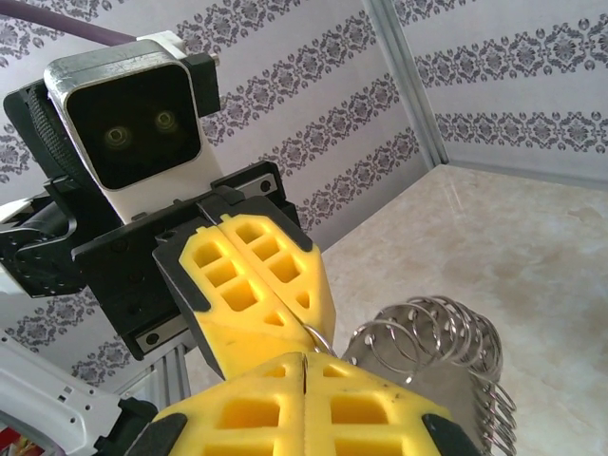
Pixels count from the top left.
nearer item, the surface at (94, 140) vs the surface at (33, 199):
the surface at (94, 140)
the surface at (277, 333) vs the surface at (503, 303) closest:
the surface at (277, 333)
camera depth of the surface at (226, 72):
27.3in
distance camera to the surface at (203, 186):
6.8in
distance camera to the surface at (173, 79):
5.0in
